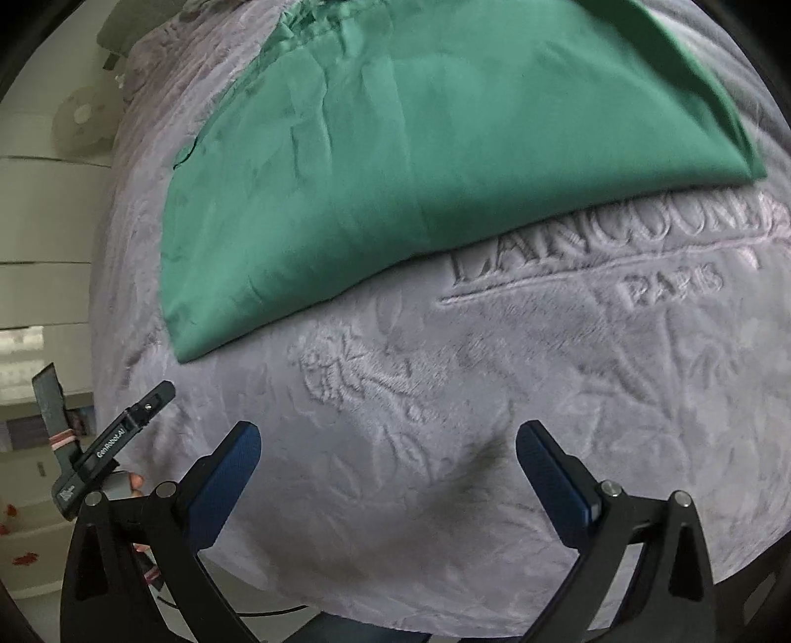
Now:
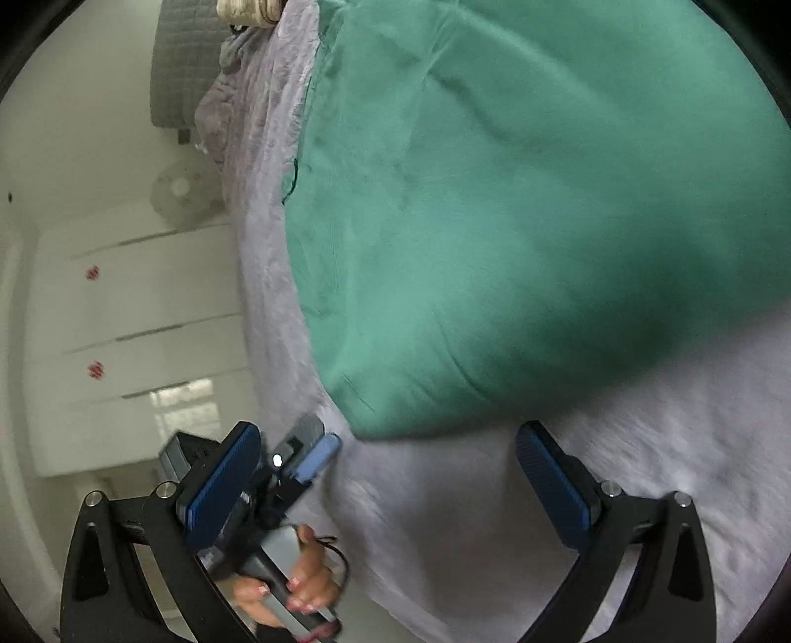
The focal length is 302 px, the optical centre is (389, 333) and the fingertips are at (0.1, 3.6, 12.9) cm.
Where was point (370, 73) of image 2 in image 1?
[268, 107]
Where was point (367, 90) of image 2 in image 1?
[261, 118]
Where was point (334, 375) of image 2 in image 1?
[173, 305]
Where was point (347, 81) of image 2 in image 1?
[254, 104]
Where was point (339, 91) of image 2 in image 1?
[247, 107]
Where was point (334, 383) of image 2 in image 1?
[172, 310]
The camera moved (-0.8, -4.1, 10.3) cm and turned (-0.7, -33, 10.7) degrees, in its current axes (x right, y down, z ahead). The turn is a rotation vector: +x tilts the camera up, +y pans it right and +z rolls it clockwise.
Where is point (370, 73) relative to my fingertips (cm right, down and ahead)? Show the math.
In image 1: (268, 107)
Lens distortion: too large to triangulate
Depth by eye ≈ 12.3 cm
Right of the camera ≈ -1.1 cm
Down from the camera ≈ -14.6 cm
From the fingertips = (right, down, depth) - fingertips = (-1.1, -14.6, 12.3) - (0.1, 3.6, 12.9) = (-1.2, -18.2, -0.6) cm
Between the fingers? no
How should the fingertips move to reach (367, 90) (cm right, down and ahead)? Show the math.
In image 1: (261, 118)
Lens distortion: large, but it mostly cancels out here
Without the rotation = (261, 118) rotated by (0.7, 33, -10.7) degrees = (407, 143)
Parallax in y = 143 - 90 = 53 px
Pixels from centre = 143 - 333 = -190 px
Depth = (focal length · move down - pixels from centre · move ahead) / parallax = (302 · (-4.1) - (-190) · 10.3) / 53 = (-1238.2 - (-1957)) / 53 = 718.8 / 53 = 13.6 cm
Right of the camera ≈ -1.3 cm
Down from the camera ≈ -14.4 cm
From the fingertips = (right, down, depth) - fingertips = (-1.3, -14.4, 13.6) - (0.1, 3.6, 12.9) = (-1.4, -18.0, 0.7) cm
Between the fingers? no
